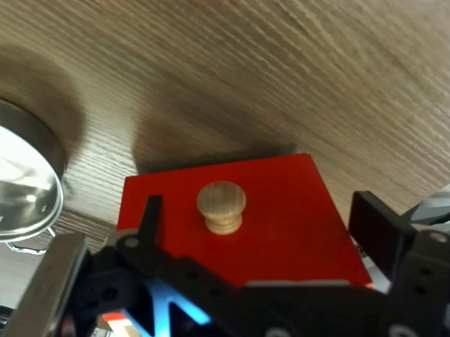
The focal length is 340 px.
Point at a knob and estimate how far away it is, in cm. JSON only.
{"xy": [221, 204], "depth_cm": 16.5}
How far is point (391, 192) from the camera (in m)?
0.249
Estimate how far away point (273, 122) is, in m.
0.210
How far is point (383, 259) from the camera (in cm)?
13.4
